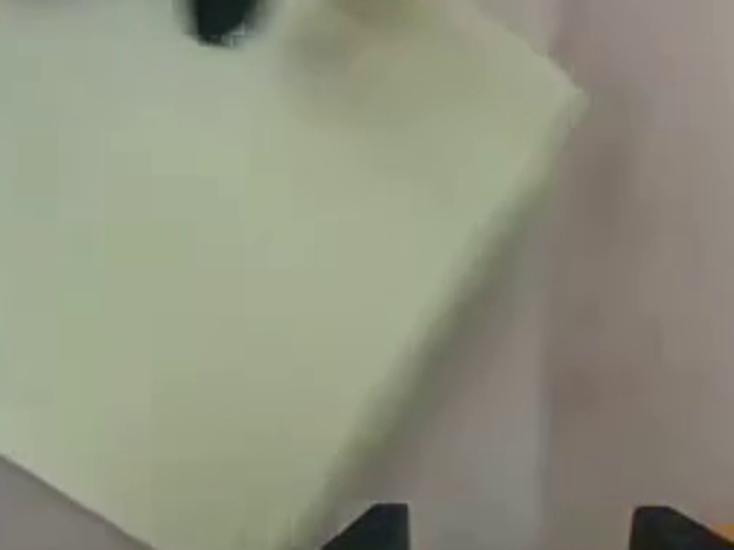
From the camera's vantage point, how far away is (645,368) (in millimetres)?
131

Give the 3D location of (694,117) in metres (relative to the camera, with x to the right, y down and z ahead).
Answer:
(0.052, -0.025, 0.149)

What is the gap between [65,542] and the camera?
10.4 centimetres

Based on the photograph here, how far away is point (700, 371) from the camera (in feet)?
0.44

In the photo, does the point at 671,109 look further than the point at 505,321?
Yes

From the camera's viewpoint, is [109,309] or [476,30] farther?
[476,30]

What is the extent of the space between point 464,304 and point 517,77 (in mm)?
37

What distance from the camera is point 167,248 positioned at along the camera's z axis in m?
0.12

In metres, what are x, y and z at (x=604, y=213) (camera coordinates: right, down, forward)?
(0.035, -0.009, 0.138)

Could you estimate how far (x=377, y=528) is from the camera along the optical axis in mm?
95

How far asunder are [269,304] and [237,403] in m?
0.01

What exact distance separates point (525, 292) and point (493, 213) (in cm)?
1.2

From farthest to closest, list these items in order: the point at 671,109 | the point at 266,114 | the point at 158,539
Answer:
the point at 671,109
the point at 266,114
the point at 158,539

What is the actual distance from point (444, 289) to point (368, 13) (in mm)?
42

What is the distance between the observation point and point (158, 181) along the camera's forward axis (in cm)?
12.0

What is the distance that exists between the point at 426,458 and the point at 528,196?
0.136ft

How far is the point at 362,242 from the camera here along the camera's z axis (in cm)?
12.5

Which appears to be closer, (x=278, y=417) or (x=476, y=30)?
(x=278, y=417)

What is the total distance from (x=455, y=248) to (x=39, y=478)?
6.0 centimetres

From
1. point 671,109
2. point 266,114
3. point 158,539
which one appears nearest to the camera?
point 158,539

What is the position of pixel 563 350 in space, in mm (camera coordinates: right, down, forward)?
(27, 10, 128)

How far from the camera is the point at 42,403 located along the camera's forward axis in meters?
0.11

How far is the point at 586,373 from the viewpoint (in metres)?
0.13
